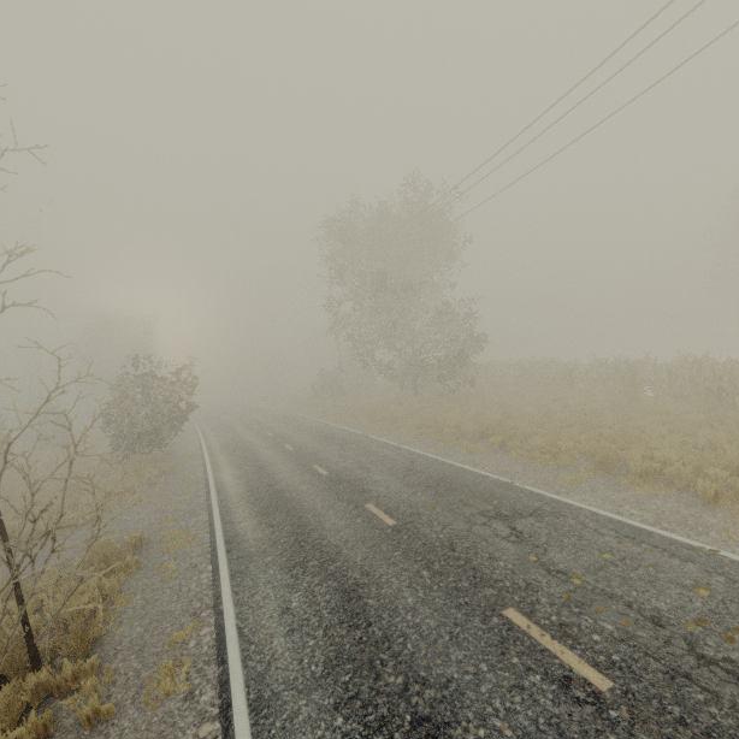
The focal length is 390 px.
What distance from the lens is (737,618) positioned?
4.75m

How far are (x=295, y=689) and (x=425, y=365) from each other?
68.6 ft

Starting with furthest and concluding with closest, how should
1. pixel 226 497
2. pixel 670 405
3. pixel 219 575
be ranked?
pixel 670 405, pixel 226 497, pixel 219 575

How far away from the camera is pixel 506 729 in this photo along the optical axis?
3810 millimetres

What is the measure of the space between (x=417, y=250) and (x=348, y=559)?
68.5 feet

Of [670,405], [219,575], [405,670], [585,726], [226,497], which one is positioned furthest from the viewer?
[670,405]

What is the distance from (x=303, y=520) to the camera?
9.70 metres

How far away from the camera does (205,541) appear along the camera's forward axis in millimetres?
9972

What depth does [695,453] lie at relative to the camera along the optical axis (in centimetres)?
1018

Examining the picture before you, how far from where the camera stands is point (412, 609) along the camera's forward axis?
5767mm

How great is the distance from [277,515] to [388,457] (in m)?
4.96

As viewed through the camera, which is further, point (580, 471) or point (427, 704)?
point (580, 471)

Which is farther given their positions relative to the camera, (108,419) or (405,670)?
(108,419)

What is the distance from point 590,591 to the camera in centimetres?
555

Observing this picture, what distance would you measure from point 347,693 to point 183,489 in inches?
511

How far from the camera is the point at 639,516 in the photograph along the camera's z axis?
25.5 ft

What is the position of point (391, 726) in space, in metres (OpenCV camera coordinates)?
(0.23, 3.83, 4.06)

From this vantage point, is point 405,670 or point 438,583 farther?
point 438,583

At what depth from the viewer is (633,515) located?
7.83 metres

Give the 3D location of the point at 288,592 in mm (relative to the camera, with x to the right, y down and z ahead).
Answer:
(-1462, 4004, 6798)

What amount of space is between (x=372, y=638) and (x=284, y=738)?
1.55m
